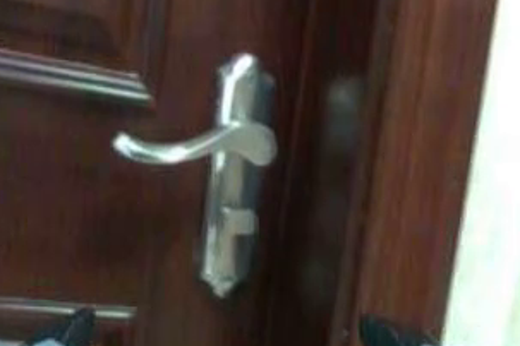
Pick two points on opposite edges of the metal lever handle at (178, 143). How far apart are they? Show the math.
Actual size ≈ 11.5 cm
Opposite edges: (114, 143), (275, 143)
Size in the image = 275 - 114 = 161 px
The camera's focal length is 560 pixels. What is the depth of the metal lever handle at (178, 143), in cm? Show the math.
Depth = focal length · actual size / size in the image = 560 · 11.5 / 161 = 40.0 cm
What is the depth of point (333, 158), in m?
0.396
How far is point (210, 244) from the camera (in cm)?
43.4
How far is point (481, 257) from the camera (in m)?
0.399
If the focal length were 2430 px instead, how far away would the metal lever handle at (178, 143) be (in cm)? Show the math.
Depth = focal length · actual size / size in the image = 2430 · 11.5 / 161 = 173.6 cm
